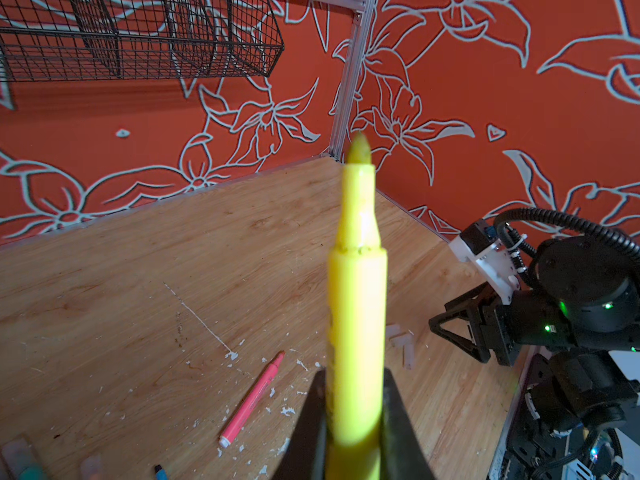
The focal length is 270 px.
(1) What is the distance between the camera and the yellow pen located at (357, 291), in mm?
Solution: I'd say 61mm.
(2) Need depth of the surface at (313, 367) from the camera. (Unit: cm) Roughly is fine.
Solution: About 42cm from the camera.
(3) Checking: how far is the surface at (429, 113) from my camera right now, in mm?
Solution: I'd say 669mm.
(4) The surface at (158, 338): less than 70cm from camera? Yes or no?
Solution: Yes.
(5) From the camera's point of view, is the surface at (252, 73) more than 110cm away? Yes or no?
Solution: No.
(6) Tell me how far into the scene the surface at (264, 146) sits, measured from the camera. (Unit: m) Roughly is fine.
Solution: Roughly 0.75m.
